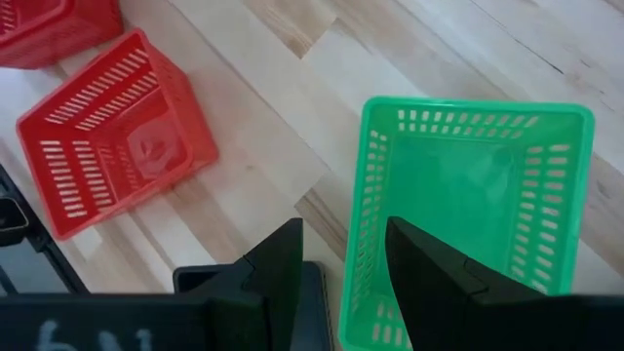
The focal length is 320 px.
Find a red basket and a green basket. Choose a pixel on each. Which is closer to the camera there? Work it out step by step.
Red basket: pixel (115, 136), depth ~ 31.0 cm
Green basket: pixel (473, 166), depth ~ 21.8 cm
Compare the depths: 21.8 < 31.0
Answer: green basket
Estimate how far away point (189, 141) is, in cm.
22.5
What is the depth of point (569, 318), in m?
0.04
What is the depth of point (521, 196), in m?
0.21
